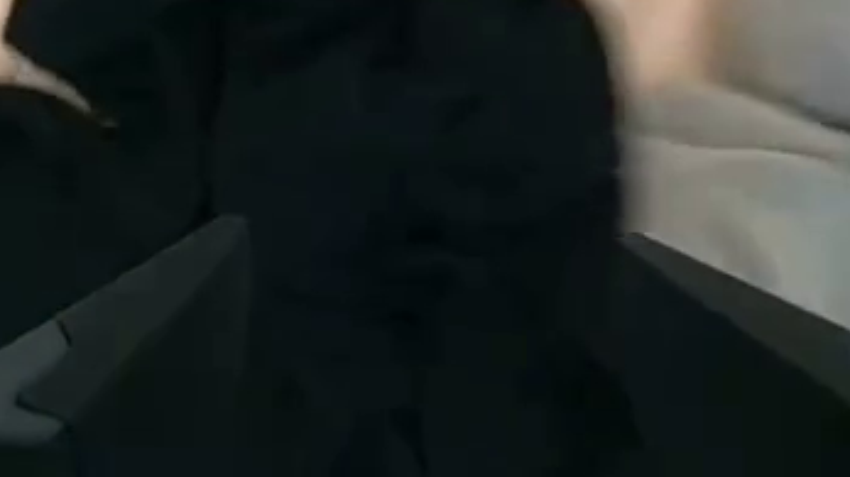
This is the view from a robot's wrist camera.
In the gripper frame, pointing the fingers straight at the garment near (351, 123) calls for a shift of 0.4 inches left and 1.0 inches down.
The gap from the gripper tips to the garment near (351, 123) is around 5.7 inches.
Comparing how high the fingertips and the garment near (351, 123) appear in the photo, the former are lower.
